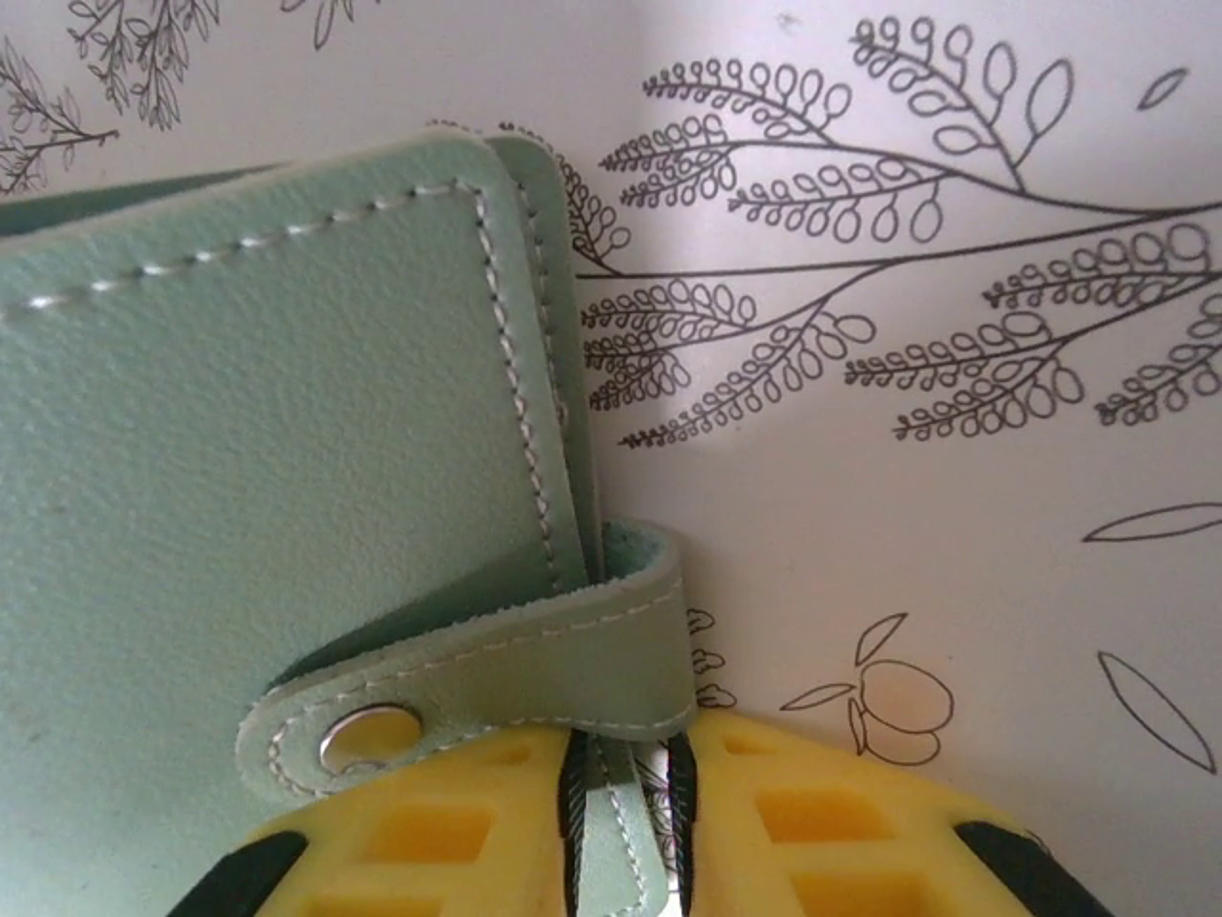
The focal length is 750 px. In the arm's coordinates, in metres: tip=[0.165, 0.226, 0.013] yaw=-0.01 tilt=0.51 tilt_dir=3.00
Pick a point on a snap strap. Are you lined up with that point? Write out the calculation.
Snap strap: pixel (592, 660)
Where the gripper would land: (626, 742)
Error right in the image ≈ 0.003 m
Error up in the image ≈ 0.020 m
Image right, in the arm's axes = (cos(yaw), sin(yaw)) = (cos(-0.01), sin(-0.01)) = (1.000, -0.010)
Image up, in the arm's axes = (-sin(yaw), cos(yaw)) = (0.010, 1.000)
Move = error right × image right + error up × image up = 0.003 × (1.000, -0.010) + 0.020 × (0.010, 1.000) = (0.003, 0.020) m
New position = tip + move = (0.165, 0.226) + (0.003, 0.020) = (0.168, 0.246) m
Distance to move = √(0.003² + 0.020²) = 0.02022 m
Lined up (within 0.02 m)? 0.02022 ≥ 0.02, so no
